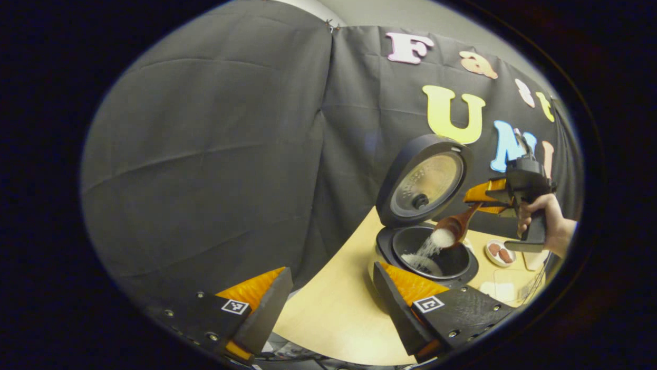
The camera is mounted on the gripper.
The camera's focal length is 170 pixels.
i need the depth for the rice cooker located at (x=386, y=257)

Approx. 326 mm.

What is the depth value of point (x=329, y=230)?

Approx. 1127 mm.

Which is closer to the camera if you compare point (x=398, y=138) and point (x=431, y=156)?

Point (x=431, y=156).

How far off is point (x=364, y=109) from whoever took this picture?

Approx. 818 mm.

What's the distance from my viewpoint to point (x=297, y=141)?

Approx. 783 mm.

How far is point (x=398, y=138) away from the rice cooker located at (x=386, y=257)?

Approx. 705 mm.

How far is point (x=287, y=187) from me, looking through this camera?

Approx. 799 mm.

Tell me the distance from the viewpoint to point (x=284, y=223).

Approx. 833 mm.

